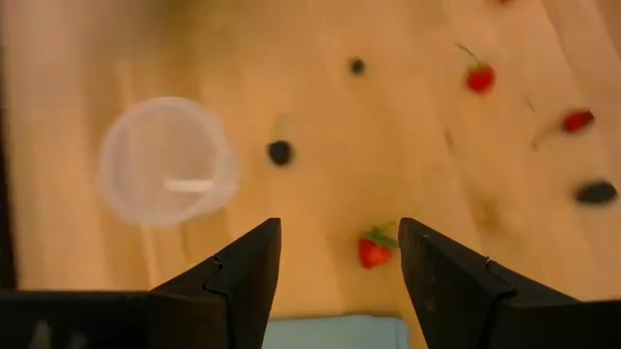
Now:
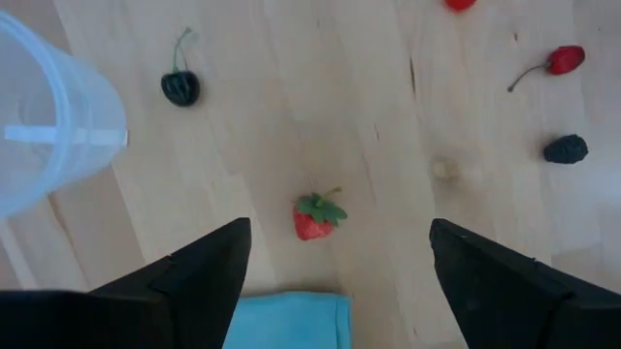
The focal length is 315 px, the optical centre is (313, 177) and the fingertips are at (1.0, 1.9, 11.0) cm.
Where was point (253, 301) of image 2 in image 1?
[323, 320]
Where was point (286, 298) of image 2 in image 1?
[351, 319]
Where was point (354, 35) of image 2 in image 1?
[400, 114]
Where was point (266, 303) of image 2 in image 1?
[333, 323]
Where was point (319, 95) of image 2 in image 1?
[377, 156]
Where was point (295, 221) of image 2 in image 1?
[359, 251]
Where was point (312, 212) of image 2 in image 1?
[373, 241]
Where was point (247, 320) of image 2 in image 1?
[318, 337]
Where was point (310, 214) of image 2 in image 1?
[371, 242]
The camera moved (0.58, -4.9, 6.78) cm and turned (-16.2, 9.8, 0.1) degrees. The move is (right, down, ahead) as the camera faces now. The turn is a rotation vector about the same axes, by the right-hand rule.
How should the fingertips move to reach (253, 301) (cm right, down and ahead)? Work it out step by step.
Match in image 1: (323, 320)
Lens distortion: small
With the camera's turn undone = (323, 320) rotated by (16.2, -9.8, -0.1) degrees = (270, 223)
Parallax in y = 223 - 301 = -78 px
Pixels from centre = 223 - 177 = 46 px
Depth = (focal length * move down - pixels from centre * move ahead) / parallax = (315 * (-4.9) - 46 * 6.78) / (-78) = (-1543.5 - 311.88) / (-78) = -1855.38 / (-78) = 23.8 cm
Right of the camera = (x - centre x) * depth / focal length = (253 - 313) * 23.8 / 315 = -4.5 cm
Down from the camera = (y - centre y) * depth / focal length = (301 - 177) * 23.8 / 315 = 9.4 cm
Offset = (right, down, depth) - fingertips = (-4.5, 9.4, 23.8) - (1.0, 1.9, 11.0) = (-5.5, 7.5, 12.8) cm
Between the fingers? no
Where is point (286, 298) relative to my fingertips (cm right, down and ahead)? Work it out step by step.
Match in image 1: (351, 319)
Lens distortion: small
With the camera's turn undone = (351, 319) rotated by (16.2, -9.8, -0.1) degrees = (296, 221)
Parallax in y = 221 - 298 = -77 px
Pixels from centre = 221 - 177 = 44 px
Depth = (focal length * move down - pixels from centre * move ahead) / parallax = (315 * (-4.9) - 44 * 6.78) / (-77) = (-1543.5 - 298.32) / (-77) = -1841.82 / (-77) = 23.9 cm
Right of the camera = (x - centre x) * depth / focal length = (286 - 313) * 23.9 / 315 = -2.0 cm
Down from the camera = (y - centre y) * depth / focal length = (298 - 177) * 23.9 / 315 = 9.2 cm
Offset = (right, down, depth) - fingertips = (-2.0, 9.2, 23.9) - (1.0, 1.9, 11.0) = (-3.0, 7.3, 12.9) cm
Between the fingers? no
